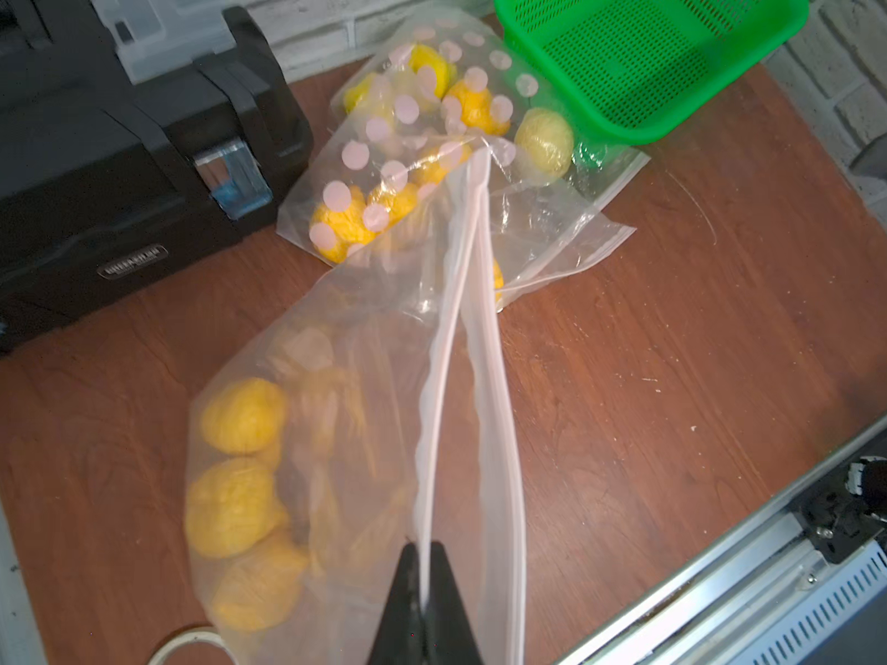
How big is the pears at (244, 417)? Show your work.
Physical span ≈ 6.3 cm
Edge pixels: (224, 391), (268, 446)
Span in pixels = √((268 − 224)² + (446 − 391)²) = 70 px
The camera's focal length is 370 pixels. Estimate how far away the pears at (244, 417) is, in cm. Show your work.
Depth = focal length × physical span ÷ span in pixels = 370 × 6.3 ÷ 70 = 33.3 cm
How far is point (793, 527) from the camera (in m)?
0.43
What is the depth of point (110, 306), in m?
0.41
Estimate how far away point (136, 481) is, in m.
0.38
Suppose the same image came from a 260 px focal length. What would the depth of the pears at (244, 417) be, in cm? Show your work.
Depth = focal length × physical span ÷ span in pixels = 260 × 6.3 ÷ 70 = 23.4 cm
